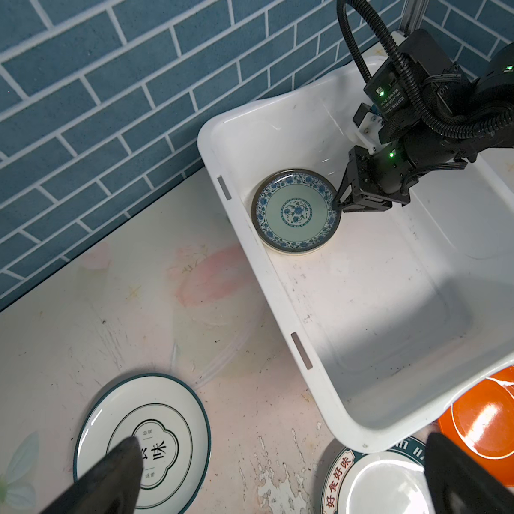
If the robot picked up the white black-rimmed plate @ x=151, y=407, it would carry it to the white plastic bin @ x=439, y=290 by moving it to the right in the frame.
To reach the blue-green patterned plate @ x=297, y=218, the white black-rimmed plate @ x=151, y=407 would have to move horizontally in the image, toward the right.
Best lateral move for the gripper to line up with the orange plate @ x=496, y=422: right.
